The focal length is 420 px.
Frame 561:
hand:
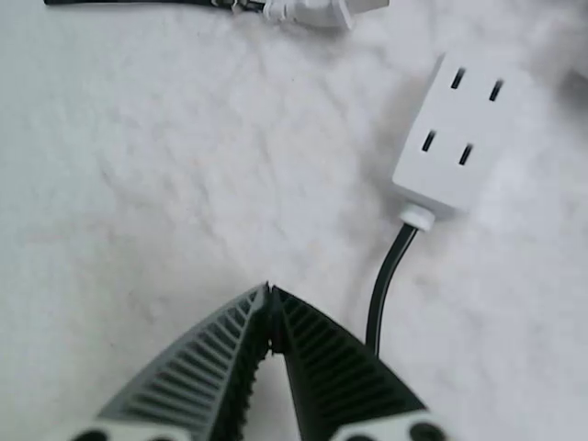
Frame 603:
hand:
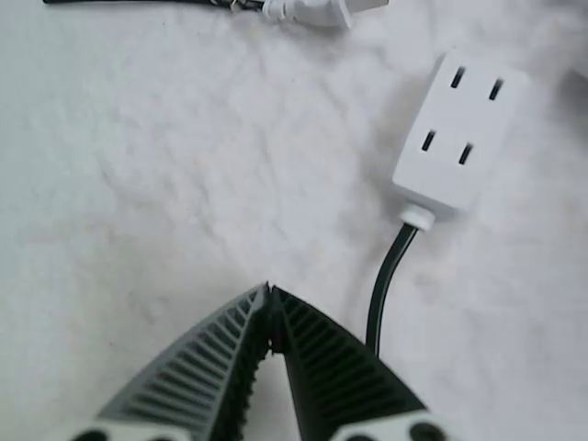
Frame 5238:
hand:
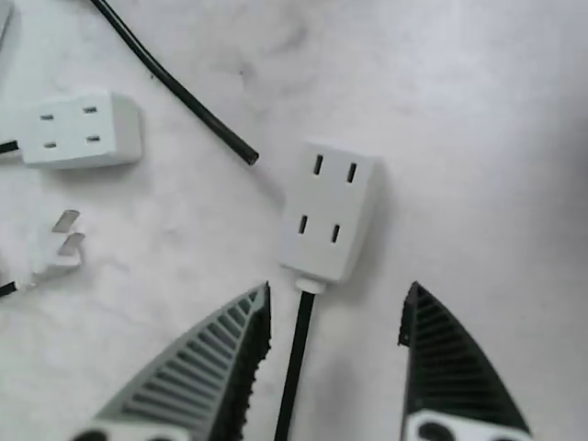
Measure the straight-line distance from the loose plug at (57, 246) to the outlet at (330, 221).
0.111 metres
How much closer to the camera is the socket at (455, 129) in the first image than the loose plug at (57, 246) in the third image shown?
0.048 metres
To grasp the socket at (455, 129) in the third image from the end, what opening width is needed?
0.025 metres
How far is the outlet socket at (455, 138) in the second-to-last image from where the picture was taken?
0.121 metres
